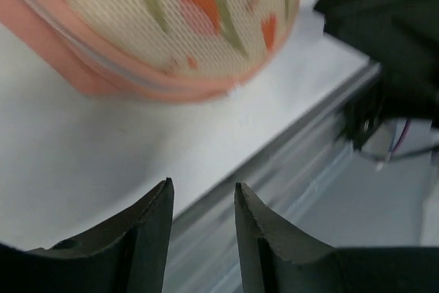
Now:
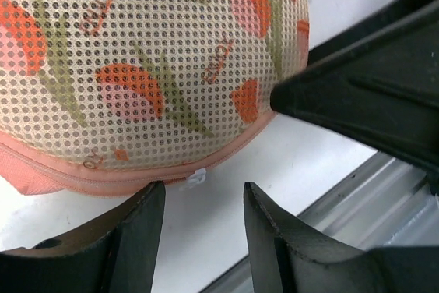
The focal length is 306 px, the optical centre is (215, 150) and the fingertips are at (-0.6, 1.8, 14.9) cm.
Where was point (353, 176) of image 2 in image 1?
[297, 122]
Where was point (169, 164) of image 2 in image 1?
[219, 76]
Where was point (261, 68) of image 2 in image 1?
[278, 5]
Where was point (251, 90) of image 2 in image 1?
[272, 22]
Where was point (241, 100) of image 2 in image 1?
[265, 28]
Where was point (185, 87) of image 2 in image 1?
[232, 10]
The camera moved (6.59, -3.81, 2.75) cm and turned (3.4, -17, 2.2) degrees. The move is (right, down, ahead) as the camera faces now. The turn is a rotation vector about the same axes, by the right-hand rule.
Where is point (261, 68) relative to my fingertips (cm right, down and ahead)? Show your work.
Match in image 1: (278, 5)
Lens distortion: small
With the camera's turn undone = (278, 5) rotated by (-3.4, 17, -2.2) degrees = (373, 8)
Shift in x = 373 - 261 = 112 px
Pixels from centre = 373 - 215 = 158 px
Depth = (focal length * move right - pixels from centre * move ahead) / shift = (306 * 6.59 - 158 * 2.75) / 112 = (2016.54 - 434.5) / 112 = 1582.04 / 112 = 14.1 cm
Right of the camera = (x - centre x) * depth / focal length = (261 - 215) * 14.1 / 306 = 2.1 cm
Down from the camera = (y - centre y) * depth / focal length = (68 - 150) * 14.1 / 306 = -3.8 cm
Offset = (right, down, depth) - fingertips = (2.1, -3.8, 14.1) - (-0.6, 1.8, 14.9) = (2.7, -5.6, -0.8) cm
Between the fingers? no
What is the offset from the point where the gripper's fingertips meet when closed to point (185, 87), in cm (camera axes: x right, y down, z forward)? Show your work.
Match in image 1: (232, 10)
Lens distortion: small
With the camera's turn undone = (232, 10) rotated by (-3.4, 17, -2.2) degrees = (320, 22)
Shift in x = 320 - 185 = 135 px
Pixels from centre = 320 - 215 = 105 px
Depth = (focal length * move right - pixels from centre * move ahead) / shift = (306 * 6.59 - 105 * 2.75) / 135 = (2016.54 - 288.75) / 135 = 1727.79 / 135 = 12.8 cm
Right of the camera = (x - centre x) * depth / focal length = (185 - 215) * 12.8 / 306 = -1.3 cm
Down from the camera = (y - centre y) * depth / focal length = (87 - 150) * 12.8 / 306 = -2.6 cm
Offset = (right, down, depth) - fingertips = (-1.3, -2.6, 12.8) - (-0.6, 1.8, 14.9) = (-0.7, -4.4, -2.1) cm
Between the fingers? no
